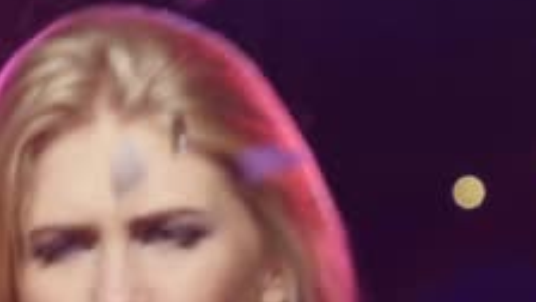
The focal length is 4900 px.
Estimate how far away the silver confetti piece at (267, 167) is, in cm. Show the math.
Edge pixels: (236, 170), (297, 154)
Physical size ≈ 4.0 cm
Size in the image = √((297 - 236)² + (170 - 154)²) = 63 px
Depth = focal length × physical size / size in the image = 4900 × 4.0 / 63 = 311.1 cm
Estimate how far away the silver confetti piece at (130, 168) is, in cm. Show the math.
Edge pixels: (127, 140), (129, 192)
Physical size ≈ 3.2 cm
Size in the image = √((129 - 127)² + (192 - 140)²) = 52 px
Depth = focal length × physical size / size in the image = 4900 × 3.2 / 52 = 301.5 cm
